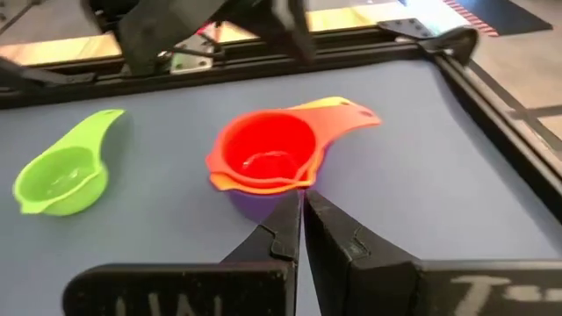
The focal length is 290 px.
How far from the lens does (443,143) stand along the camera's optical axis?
0.280 m

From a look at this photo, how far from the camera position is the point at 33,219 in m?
0.252

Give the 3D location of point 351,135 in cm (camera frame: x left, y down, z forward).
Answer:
(-7.6, -2.2, 29.6)

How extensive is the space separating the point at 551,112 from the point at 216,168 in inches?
75.56

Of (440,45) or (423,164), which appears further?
(440,45)

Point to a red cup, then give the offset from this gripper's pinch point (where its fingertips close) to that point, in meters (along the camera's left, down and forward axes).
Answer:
[262,151], offset (0.024, -0.023, 0.137)

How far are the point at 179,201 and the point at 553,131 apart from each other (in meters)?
1.807

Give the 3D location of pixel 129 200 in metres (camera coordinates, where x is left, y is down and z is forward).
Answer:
(0.136, 0.040, 0.260)

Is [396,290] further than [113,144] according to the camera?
No

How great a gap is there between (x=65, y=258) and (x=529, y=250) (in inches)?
13.98

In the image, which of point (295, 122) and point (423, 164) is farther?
point (423, 164)

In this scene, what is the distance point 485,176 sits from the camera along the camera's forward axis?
0.252m

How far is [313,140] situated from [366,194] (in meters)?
0.074

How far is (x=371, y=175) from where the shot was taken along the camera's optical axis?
26.1 centimetres

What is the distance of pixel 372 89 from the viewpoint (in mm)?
341

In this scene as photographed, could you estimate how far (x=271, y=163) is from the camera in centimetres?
24.5

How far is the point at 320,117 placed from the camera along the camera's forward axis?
0.755 ft

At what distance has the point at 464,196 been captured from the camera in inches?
9.48
